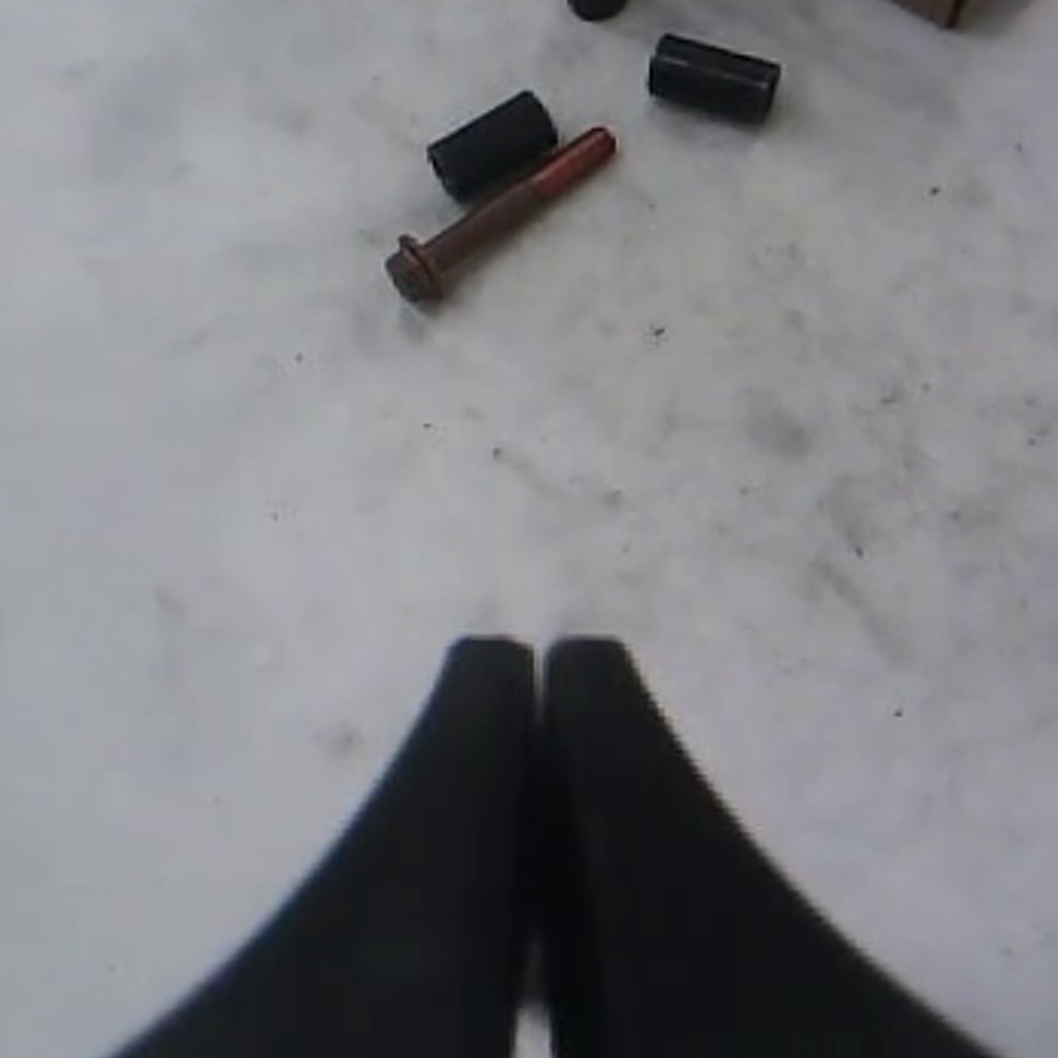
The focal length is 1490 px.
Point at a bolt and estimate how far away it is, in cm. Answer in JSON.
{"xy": [504, 214], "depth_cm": 41.0}
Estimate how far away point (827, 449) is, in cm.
38.1
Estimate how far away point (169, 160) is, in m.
0.438
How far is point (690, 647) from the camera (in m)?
0.365
